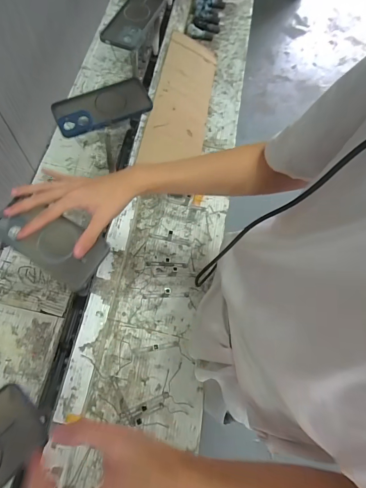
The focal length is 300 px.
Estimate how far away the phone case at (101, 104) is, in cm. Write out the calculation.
Opposite edges: (56, 123), (147, 93)
Physical size ≈ 16.4 cm
Apparent size = √((147 - 56)² + (123 - 93)²) = 96 px
Depth = focal length · physical size / apparent size = 300 · 16.4 / 96 = 51.2 cm
